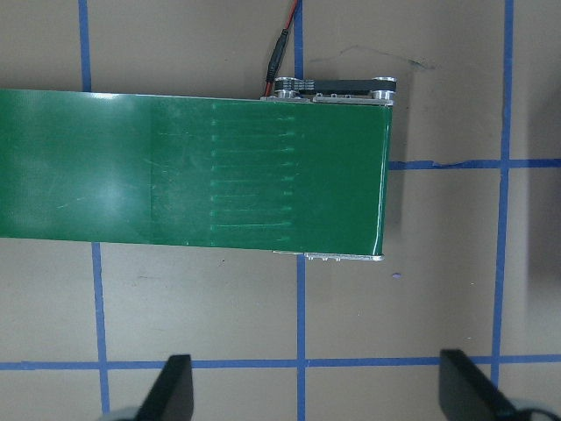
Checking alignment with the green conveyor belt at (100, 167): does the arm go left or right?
left
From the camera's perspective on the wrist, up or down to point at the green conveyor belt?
up
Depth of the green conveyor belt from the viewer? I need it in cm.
40 centimetres
